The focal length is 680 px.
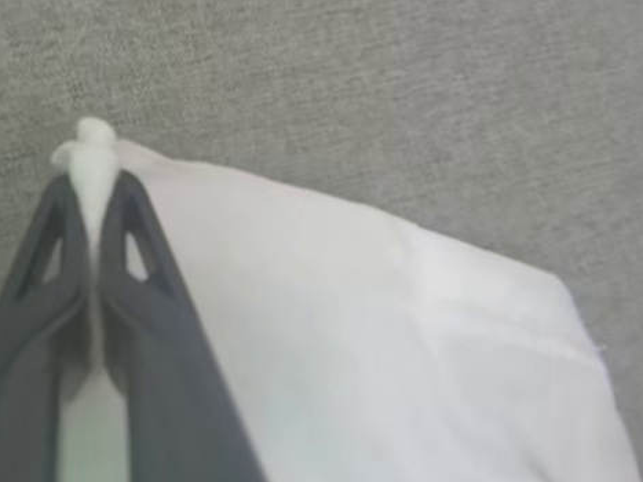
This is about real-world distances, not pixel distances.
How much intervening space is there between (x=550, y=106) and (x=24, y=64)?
0.418 feet

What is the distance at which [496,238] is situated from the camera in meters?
0.17

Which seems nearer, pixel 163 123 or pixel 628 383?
pixel 163 123

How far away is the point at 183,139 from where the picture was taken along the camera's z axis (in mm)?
138

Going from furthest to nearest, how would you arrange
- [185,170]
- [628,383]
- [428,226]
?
[628,383] > [428,226] > [185,170]

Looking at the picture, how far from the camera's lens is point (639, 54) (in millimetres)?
200

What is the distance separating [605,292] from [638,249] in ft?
0.05

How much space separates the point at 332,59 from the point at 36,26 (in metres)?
0.07

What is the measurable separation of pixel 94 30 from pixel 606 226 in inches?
5.21

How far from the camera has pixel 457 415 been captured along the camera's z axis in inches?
6.67

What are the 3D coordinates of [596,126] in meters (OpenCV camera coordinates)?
(0.067, -0.030, 0.191)

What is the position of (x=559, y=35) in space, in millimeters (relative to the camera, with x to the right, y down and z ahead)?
(59, -53, 188)

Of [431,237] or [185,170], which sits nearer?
[185,170]

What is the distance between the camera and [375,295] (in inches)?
6.29

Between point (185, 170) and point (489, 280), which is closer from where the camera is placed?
point (185, 170)

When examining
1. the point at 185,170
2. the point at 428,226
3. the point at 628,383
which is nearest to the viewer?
the point at 185,170

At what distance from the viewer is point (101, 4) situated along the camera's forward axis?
13.1 cm

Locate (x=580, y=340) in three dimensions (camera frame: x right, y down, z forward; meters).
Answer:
(0.058, 0.022, 0.183)

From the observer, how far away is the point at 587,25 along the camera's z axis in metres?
0.19

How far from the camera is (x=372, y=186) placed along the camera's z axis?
0.519ft

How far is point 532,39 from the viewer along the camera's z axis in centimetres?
18.3

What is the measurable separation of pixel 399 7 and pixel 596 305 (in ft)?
0.28

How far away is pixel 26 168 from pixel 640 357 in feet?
0.50
